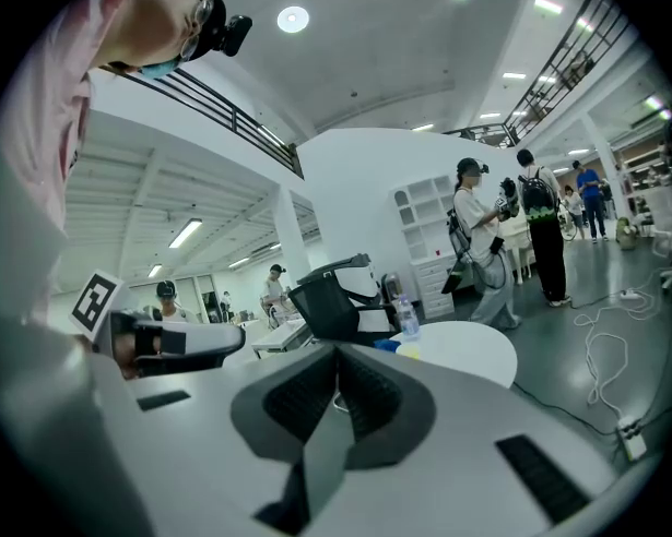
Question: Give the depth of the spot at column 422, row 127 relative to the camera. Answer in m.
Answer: approximately 4.95 m

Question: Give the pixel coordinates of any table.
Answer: column 468, row 347

